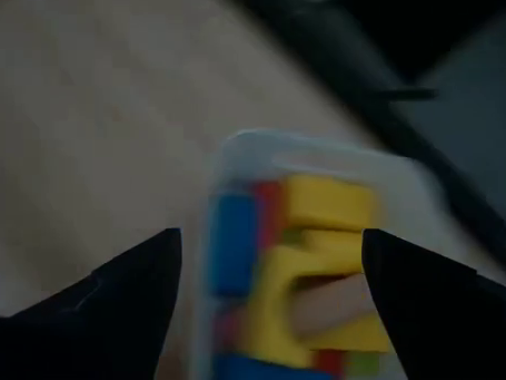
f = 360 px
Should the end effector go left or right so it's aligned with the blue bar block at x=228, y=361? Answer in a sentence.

In the photo, the blue bar block at x=228, y=361 is found to the left of the gripper.

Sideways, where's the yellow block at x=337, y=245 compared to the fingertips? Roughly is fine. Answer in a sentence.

I need to move sideways to line up with the yellow block at x=337, y=245, and the move is 50 mm to the right.

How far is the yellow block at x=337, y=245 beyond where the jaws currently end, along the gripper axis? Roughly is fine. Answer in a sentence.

In the pointing direction, the distance still to close between the jaws and the yellow block at x=337, y=245 is 103 mm.

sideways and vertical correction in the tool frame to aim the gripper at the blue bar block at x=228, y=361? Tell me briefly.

You'd move 17 mm to the left and 100 mm down.

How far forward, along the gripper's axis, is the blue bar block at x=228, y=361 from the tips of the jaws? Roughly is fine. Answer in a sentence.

Counting only the direction the gripper points, the blue bar block at x=228, y=361 is ahead of the jaw tips by 49 mm.

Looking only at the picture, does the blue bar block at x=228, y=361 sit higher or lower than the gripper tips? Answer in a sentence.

The blue bar block at x=228, y=361 is lower in the picture.

